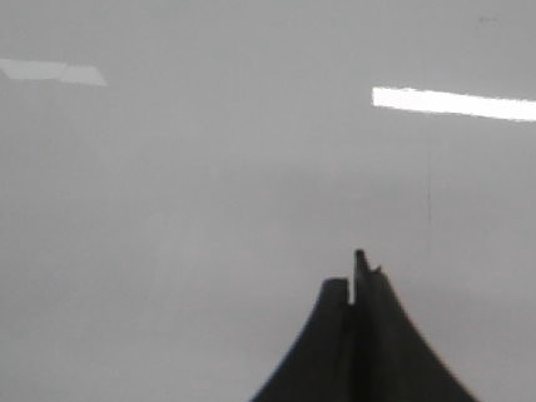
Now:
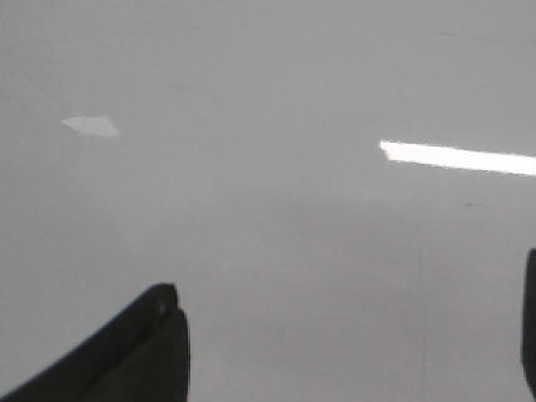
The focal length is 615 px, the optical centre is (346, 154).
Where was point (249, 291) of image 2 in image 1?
[227, 129]
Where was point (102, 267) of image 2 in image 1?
[57, 108]
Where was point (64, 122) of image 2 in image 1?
out of view
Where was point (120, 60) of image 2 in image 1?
out of view
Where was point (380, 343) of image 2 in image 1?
[376, 182]
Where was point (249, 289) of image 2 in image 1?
[227, 128]
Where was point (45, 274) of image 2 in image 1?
out of view
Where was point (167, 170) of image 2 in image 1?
out of view
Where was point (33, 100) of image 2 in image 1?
out of view
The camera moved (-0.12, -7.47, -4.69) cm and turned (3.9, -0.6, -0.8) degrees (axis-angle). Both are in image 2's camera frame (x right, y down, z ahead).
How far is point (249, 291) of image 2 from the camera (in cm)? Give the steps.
Match in image 1: (227, 129)
Lens distortion: small
Without the rotation = (227, 129) rotated by (-3.9, 0.6, 0.8) degrees = (234, 169)
Disparity in y = 169 - 291 = -122 px
Pixels from centre = 169 - 154 = 15 px
Depth = (focal length × move down - pixels from centre × move ahead) / disparity = (615 × (-7.47) - 15 × (-4.69)) / (-122) = (-4594.05 - (-70.35)) / (-122) = -4523.7 / (-122) = 37.1 cm
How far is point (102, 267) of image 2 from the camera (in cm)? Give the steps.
Match in image 1: (57, 108)
Lens distortion: small
Without the rotation = (57, 108) rotated by (-3.9, 0.6, 0.8) degrees = (66, 146)
Disparity in y = 146 - 267 = -121 px
Pixels from centre = 146 - 154 = -8 px
Depth = (focal length × move down - pixels from centre × move ahead) / disparity = (615 × (-7.47) - (-8) × (-4.69)) / (-121) = (-4594.05 - 37.52) / (-121) = -4631.57 / (-121) = 38.3 cm
